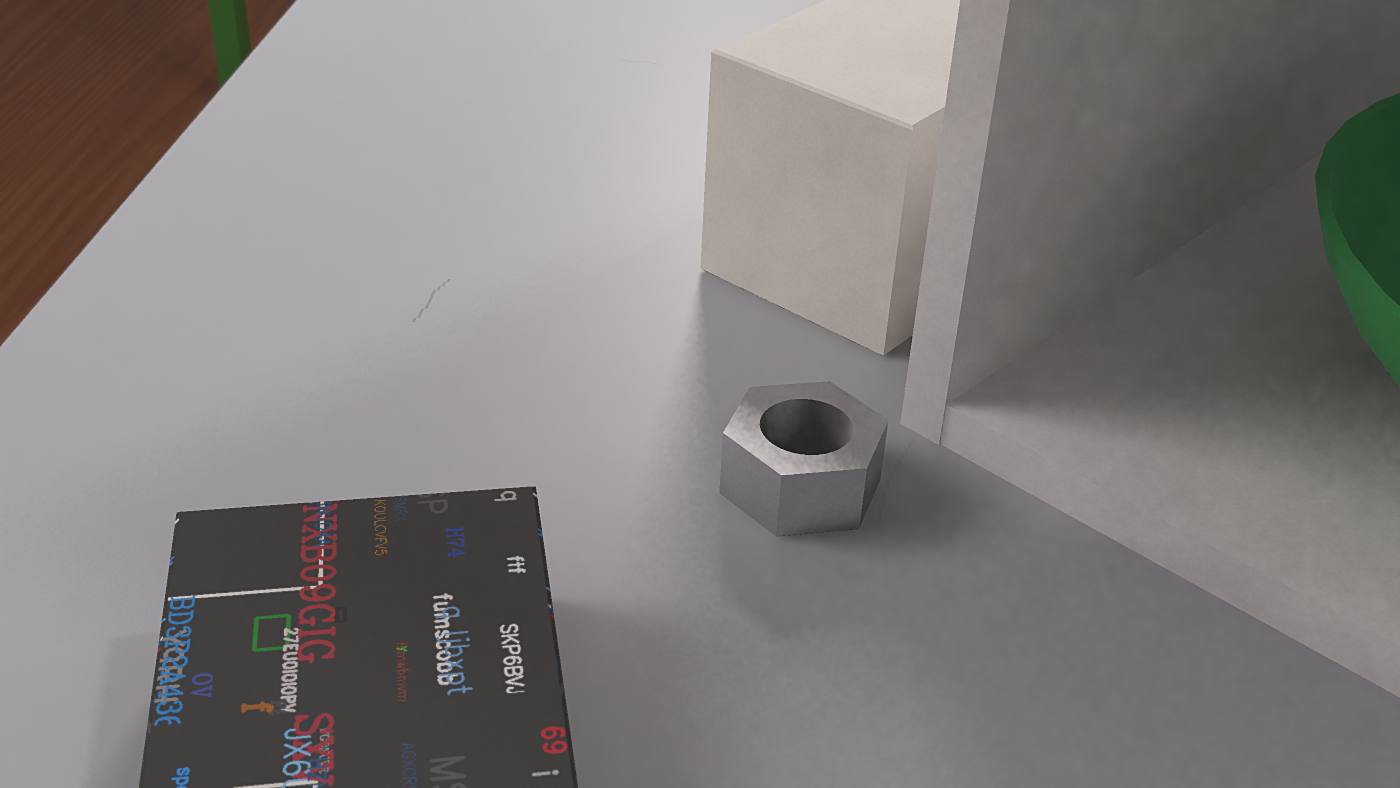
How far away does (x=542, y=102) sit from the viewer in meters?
0.520

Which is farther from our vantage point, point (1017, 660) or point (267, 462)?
point (267, 462)

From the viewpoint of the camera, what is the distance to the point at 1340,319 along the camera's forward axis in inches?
16.24

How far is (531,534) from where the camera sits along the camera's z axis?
30.4cm

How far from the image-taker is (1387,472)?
361 mm

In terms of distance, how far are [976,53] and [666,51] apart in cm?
24.1

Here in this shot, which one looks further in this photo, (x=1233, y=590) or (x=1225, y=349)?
(x=1225, y=349)

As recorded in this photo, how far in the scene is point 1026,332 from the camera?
0.390 metres

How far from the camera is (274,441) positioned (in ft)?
1.221

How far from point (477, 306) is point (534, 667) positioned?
163 mm

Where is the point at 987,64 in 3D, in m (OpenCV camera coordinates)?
(0.058, -0.066, 0.328)

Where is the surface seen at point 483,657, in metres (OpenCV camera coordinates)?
(-0.037, 0.045, 0.278)

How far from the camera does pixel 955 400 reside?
0.377m

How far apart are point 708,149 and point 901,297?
0.207 feet

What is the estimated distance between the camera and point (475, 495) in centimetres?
31.3

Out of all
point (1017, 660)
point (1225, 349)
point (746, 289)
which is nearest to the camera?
point (1017, 660)

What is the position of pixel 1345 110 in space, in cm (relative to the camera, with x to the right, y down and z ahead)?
(19.2, -8.4, 48.8)

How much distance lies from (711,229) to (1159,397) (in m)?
0.123

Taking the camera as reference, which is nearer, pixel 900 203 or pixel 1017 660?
pixel 1017 660

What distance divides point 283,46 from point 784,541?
29.0 cm

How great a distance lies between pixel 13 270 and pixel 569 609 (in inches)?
65.10

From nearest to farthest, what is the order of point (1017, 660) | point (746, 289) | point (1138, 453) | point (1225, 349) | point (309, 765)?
point (309, 765)
point (1017, 660)
point (1138, 453)
point (1225, 349)
point (746, 289)

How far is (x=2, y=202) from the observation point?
192.5 cm
